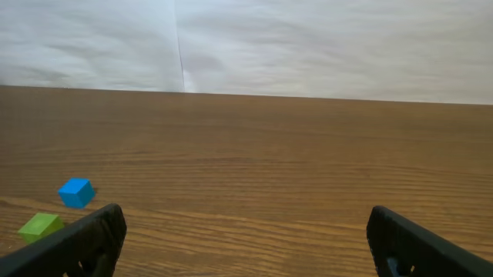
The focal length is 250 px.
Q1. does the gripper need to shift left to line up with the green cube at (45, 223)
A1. yes

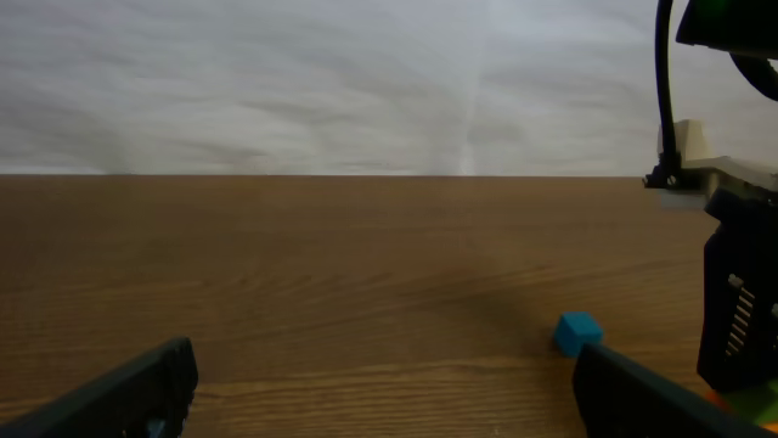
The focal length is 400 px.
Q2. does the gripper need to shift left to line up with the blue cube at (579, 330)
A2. no

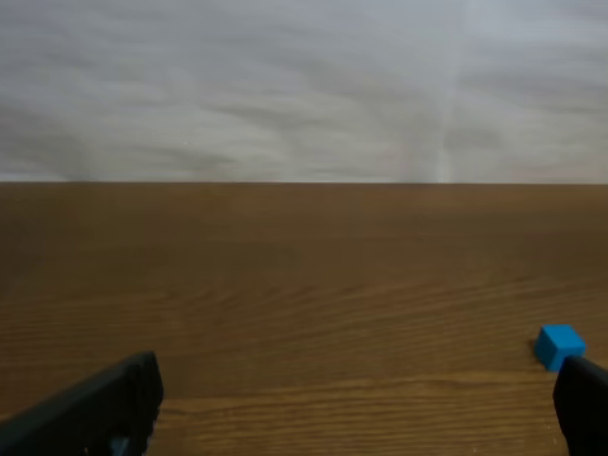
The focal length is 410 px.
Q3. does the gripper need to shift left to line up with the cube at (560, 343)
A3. no

